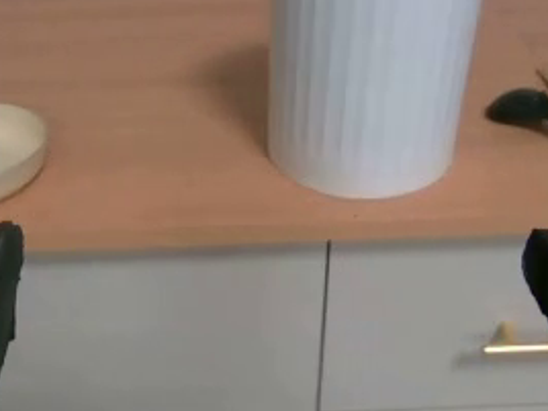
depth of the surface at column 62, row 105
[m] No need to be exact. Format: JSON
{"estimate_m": 0.54}

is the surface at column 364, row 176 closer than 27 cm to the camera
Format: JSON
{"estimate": false}

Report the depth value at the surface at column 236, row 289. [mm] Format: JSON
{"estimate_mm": 462}

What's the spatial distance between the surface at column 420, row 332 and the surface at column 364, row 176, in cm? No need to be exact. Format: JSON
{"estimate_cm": 15}

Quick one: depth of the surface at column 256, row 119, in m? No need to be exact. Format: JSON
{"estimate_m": 0.53}

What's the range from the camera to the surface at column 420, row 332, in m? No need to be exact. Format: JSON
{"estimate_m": 0.50}

